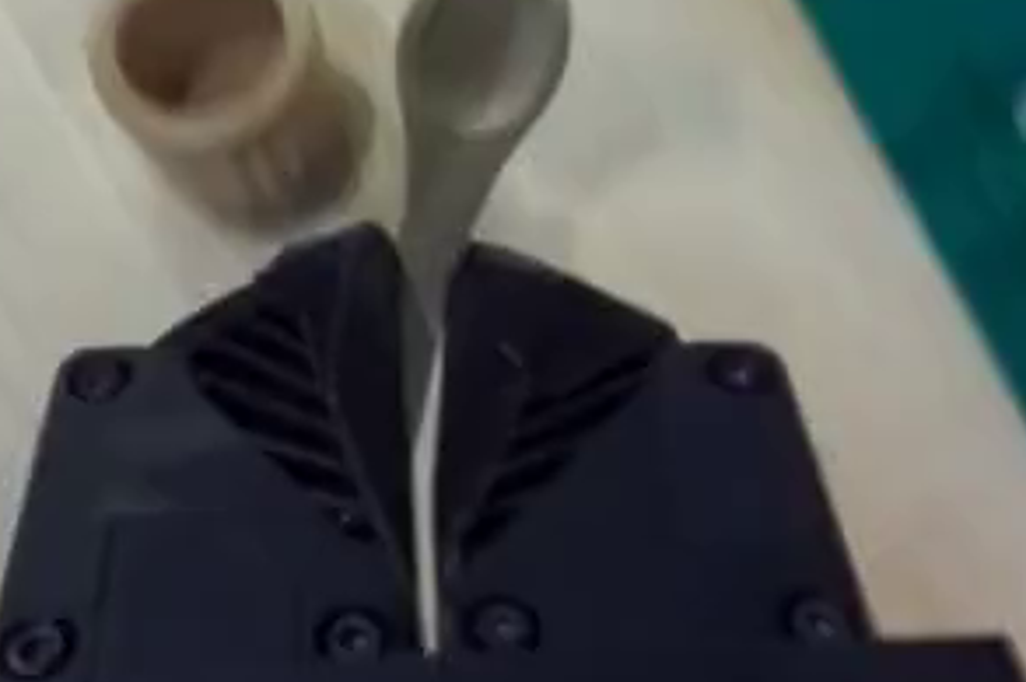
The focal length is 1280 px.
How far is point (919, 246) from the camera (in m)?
0.35
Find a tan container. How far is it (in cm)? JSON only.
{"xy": [190, 85], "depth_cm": 36.0}
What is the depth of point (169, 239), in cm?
36.9
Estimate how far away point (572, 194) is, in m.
0.37
